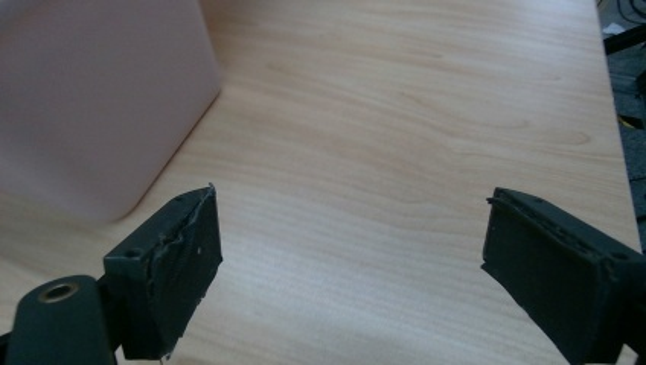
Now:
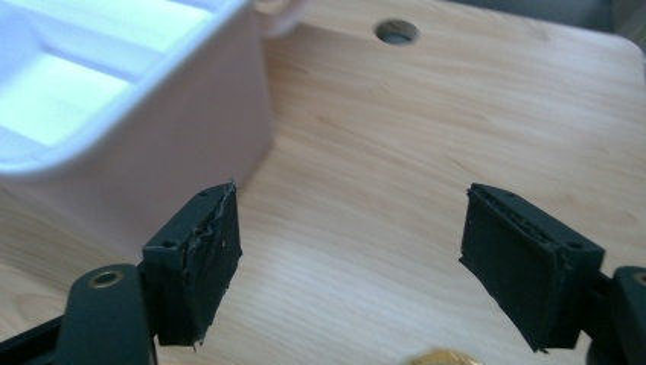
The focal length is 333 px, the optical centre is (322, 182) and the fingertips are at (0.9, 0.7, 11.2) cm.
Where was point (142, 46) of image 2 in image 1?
out of view
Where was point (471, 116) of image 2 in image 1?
[426, 55]
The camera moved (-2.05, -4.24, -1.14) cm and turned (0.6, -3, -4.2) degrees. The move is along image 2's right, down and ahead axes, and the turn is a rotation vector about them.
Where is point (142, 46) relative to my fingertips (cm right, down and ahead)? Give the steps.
In image 1: out of view, so can't triangulate
Depth: about 19.9 cm
Right of the camera: about -10.9 cm
Down from the camera: about -8.2 cm
From the fingertips = (right, down, depth) - fingertips = (-10.9, -8.2, 19.9) - (0.9, 0.7, 11.2) = (-11.8, -8.9, 8.7) cm
Between the fingers? no
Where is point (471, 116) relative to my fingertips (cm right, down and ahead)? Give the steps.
In image 1: (426, 55)
Lens distortion: small
Without the rotation = (426, 55) rotated by (-0.6, 3, 4.2) degrees = (454, 65)
Shift in y = 65 - 116 = -51 px
Pixels from centre = 65 - 182 = -117 px
Depth = (focal length * move down - pixels from centre * move ahead) / shift = (333 * (-4.24) - (-117) * (-1.14)) / (-51) = (-1411.92 - 133.38) / (-51) = -1545.3 / (-51) = 30.3 cm
Right of the camera = (x - centre x) * depth / focal length = (471 - 322) * 30.3 / 333 = 13.6 cm
Down from the camera = (y - centre y) * depth / focal length = (116 - 182) * 30.3 / 333 = -6.0 cm
From the fingertips = (right, down, depth) - fingertips = (13.6, -6.0, 30.3) - (0.9, 0.7, 11.2) = (12.7, -6.7, 19.1) cm
Between the fingers? no
